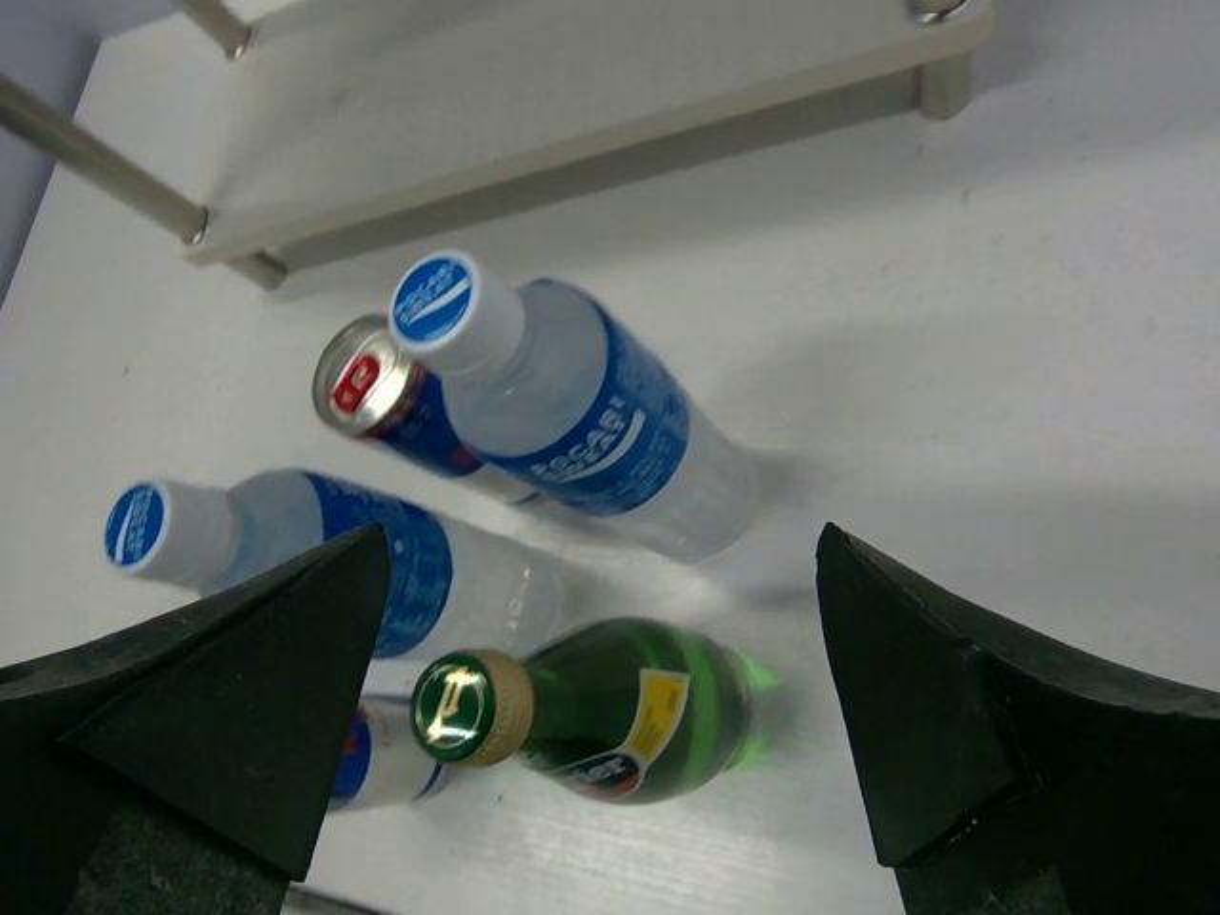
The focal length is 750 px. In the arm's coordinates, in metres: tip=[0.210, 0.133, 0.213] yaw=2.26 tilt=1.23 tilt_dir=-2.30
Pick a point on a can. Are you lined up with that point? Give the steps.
Can: pixel (374, 395)
Going straight down, the gripper lands at: (807, 632)
Error right in the picture ≈ -0.137 m
Error up in the picture ≈ 0.084 m
Picture right, in the arm's axes = (cos(yaw), sin(yaw)) = (cos(2.26), sin(2.26)) = (-0.636, 0.772)
Picture up, in the arm's axes = (-sin(yaw), cos(yaw)) = (-0.772, -0.636)
Move = error right × picture right + error up × picture up = -0.137 × (-0.636, 0.772) + 0.084 × (-0.772, -0.636) = (0.022, -0.159) m
New position = tip + move = (0.210, 0.133) + (0.022, -0.159) = (0.232, -0.026) m
Length of the move = √(0.022² + (-0.159)²) = 0.161 m
Lined up (within 0.02 m)? 0.161 ≥ 0.02, so no
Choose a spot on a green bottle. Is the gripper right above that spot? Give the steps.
Green bottle: pixel (630, 710)
Going straight down, the gripper lands at: (807, 632)
Error right in the picture ≈ -0.030 m
Error up in the picture ≈ -0.032 m
Picture right, in the arm's axes = (cos(yaw), sin(yaw)) = (cos(2.26), sin(2.26)) = (-0.636, 0.772)
Picture up, in the arm's axes = (-sin(yaw), cos(yaw)) = (-0.772, -0.636)
Move = error right × picture right + error up × picture up = -0.030 × (-0.636, 0.772) + (-0.032) × (-0.772, -0.636) = (0.044, -0.003) m
New position = tip + move = (0.210, 0.133) + (0.044, -0.003) = (0.254, 0.130) m
Length of the move = √(0.044² + (-0.003)²) = 0.044 m
Lined up (within 0.02 m)? 0.044 ≥ 0.02, so no
